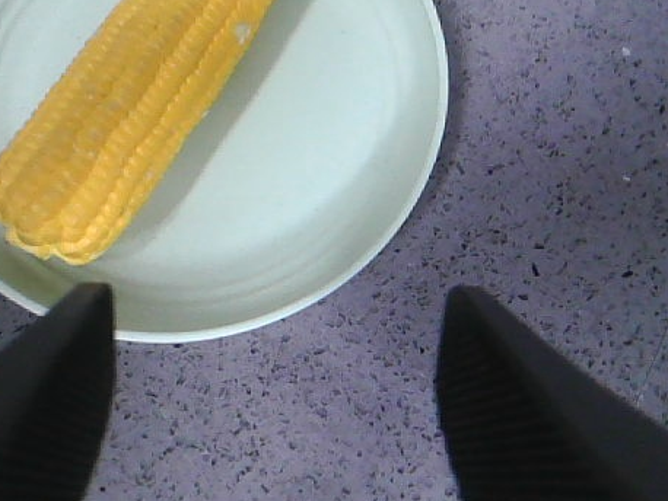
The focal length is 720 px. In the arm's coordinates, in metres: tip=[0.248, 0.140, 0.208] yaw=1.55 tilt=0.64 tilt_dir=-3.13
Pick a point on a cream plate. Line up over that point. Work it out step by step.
Cream plate: at (304, 169)
Spot straight below the gripper: (282, 344)
Error right in the image ~ 0.007 m
Error up in the image ~ 0.064 m
Image right, in the arm's axes = (cos(yaw), sin(yaw)) = (cos(1.55), sin(1.55)) = (0.021, 1.000)
Image up, in the arm's axes = (-sin(yaw), cos(yaw)) = (-1.000, 0.021)
Move = error right * image right + error up * image up = 0.007 * (0.021, 1.000) + 0.064 * (-1.000, 0.021) = (-0.064, 0.008) m
Target = tip + move = (0.248, 0.140) + (-0.064, 0.008) = (0.184, 0.148) m
Distance to move = sqrt((-0.064)**2 + 0.008**2) = 0.064 m
Lined up already (within 0.02 m)? 0.064 >= 0.02, so no
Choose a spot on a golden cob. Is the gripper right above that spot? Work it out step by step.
Golden cob: at (96, 147)
Spot straight below the gripper: (282, 344)
Error right in the image ~ -0.060 m
Error up in the image ~ 0.059 m
Image right, in the arm's axes = (cos(yaw), sin(yaw)) = (cos(1.55), sin(1.55)) = (0.021, 1.000)
Image up, in the arm's axes = (-sin(yaw), cos(yaw)) = (-1.000, 0.021)
Move = error right * image right + error up * image up = -0.060 * (0.021, 1.000) + 0.059 * (-1.000, 0.021) = (-0.060, -0.059) m
Target = tip + move = (0.248, 0.140) + (-0.060, -0.059) = (0.188, 0.081) m
Distance to move = sqrt((-0.060)**2 + (-0.059)**2) = 0.084 m
Lined up (within 0.02 m)? 0.084 >= 0.02, so no
